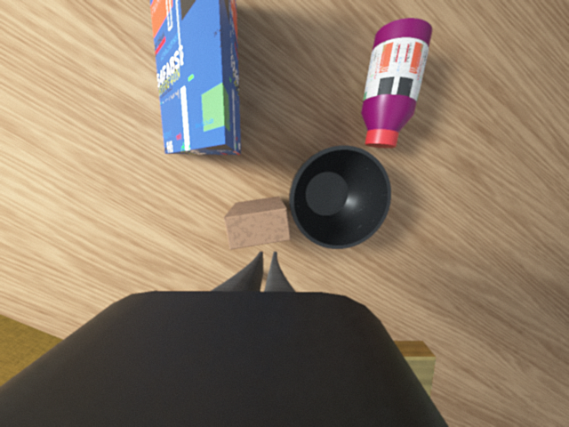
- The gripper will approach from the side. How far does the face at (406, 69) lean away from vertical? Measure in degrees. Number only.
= 85
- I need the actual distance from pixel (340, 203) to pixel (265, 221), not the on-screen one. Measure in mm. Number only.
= 120
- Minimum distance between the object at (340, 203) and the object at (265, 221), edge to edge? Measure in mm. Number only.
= 6
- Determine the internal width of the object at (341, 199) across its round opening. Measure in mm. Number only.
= 92
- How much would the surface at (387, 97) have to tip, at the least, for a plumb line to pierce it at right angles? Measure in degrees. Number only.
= 33
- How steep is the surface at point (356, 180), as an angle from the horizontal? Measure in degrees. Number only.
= 50
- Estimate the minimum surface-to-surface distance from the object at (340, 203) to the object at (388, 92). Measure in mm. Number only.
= 15
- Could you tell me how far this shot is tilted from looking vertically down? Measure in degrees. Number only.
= 13
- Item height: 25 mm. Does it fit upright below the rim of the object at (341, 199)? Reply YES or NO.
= YES
